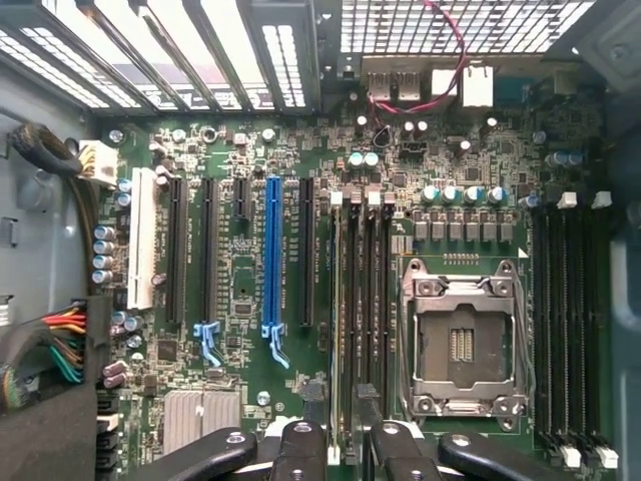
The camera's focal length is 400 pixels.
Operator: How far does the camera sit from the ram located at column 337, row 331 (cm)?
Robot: 24.1 cm
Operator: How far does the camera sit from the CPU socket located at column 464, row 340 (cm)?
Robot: 24.1 cm
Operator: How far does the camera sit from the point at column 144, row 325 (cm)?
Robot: 25.0 cm
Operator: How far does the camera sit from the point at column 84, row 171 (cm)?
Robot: 22.6 cm
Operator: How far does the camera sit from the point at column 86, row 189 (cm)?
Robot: 24.3 cm
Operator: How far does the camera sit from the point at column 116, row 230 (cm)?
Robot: 25.3 cm
